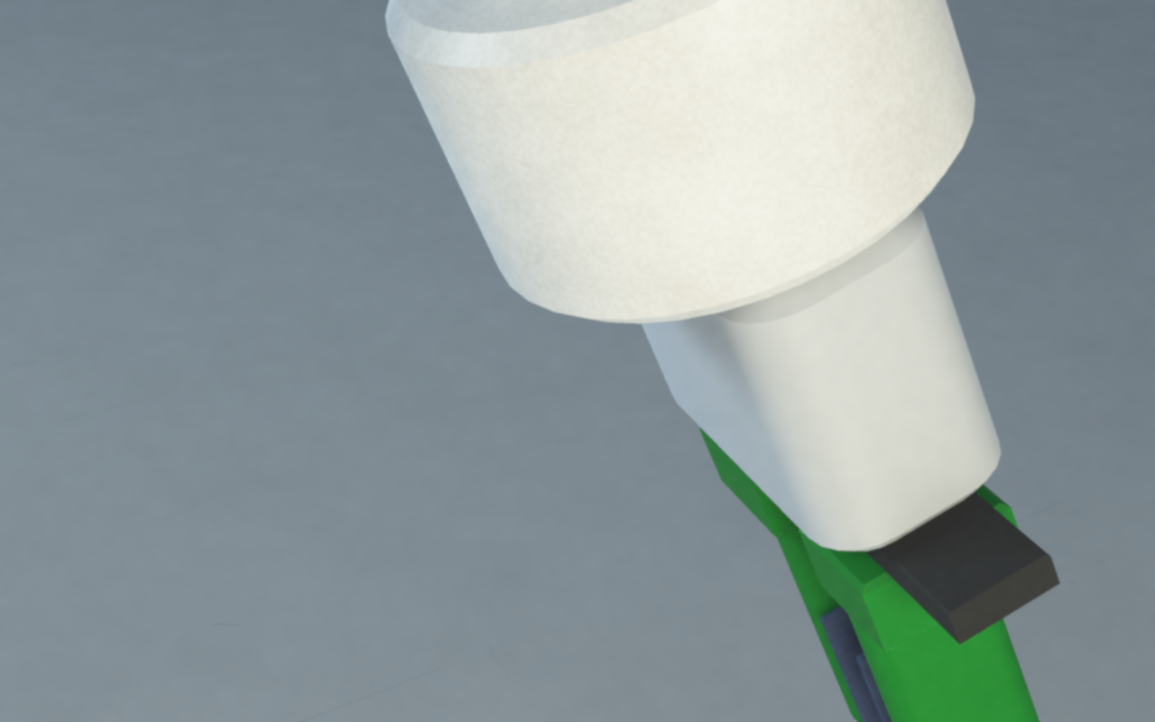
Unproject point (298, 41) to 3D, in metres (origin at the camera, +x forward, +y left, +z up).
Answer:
(1.932, 0.262, 0.300)

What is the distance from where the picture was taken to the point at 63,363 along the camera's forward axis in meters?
1.199

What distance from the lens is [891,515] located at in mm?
288

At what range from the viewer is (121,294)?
1.305 metres

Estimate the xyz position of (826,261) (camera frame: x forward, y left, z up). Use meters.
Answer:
(0.264, -0.032, 0.013)

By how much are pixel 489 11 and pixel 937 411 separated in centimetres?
8.3

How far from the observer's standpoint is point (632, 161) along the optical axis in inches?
10.03

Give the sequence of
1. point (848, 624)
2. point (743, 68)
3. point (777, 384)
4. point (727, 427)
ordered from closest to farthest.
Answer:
point (743, 68) → point (777, 384) → point (727, 427) → point (848, 624)

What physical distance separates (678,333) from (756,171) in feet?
0.180

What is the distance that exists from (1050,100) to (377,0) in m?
0.707

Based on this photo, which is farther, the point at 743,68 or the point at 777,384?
the point at 777,384

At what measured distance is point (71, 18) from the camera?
200.7 cm

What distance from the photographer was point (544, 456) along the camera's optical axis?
108.9 cm

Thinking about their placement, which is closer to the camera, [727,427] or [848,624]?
[727,427]

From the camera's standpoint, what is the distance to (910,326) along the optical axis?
0.276 m

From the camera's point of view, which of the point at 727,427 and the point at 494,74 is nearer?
the point at 494,74

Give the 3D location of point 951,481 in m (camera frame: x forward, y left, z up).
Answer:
(0.290, -0.053, -0.017)

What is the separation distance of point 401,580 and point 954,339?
699 mm

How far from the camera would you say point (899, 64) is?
10.27 inches

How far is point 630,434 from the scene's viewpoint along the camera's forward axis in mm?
1116

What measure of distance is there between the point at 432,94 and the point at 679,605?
69.4 cm

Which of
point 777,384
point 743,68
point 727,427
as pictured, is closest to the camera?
point 743,68
